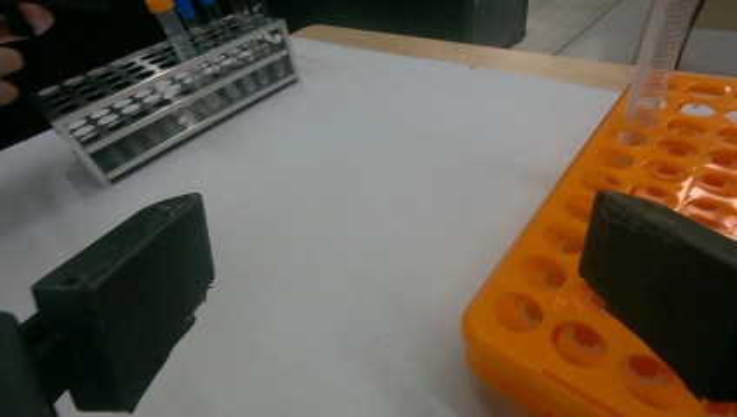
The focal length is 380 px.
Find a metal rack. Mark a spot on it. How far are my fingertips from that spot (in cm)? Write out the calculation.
Where the fingertips would meet: pixel (397, 230), depth ≈ 11.2 cm
Metal rack: pixel (124, 110), depth ≈ 35.0 cm
Forward = object depth − fingertip depth = 35.0 − 11.2 = 23.8 cm
Right of the fingertips ≈ -23.6 cm
Down from the fingertips ≈ -9.8 cm
Total distance = √(forward² + right² + down²) = √(23.8² + (-23.6)² + (-9.8)²) = 34.9 cm
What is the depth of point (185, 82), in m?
0.38
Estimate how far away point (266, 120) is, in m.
0.40
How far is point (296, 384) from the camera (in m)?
0.19
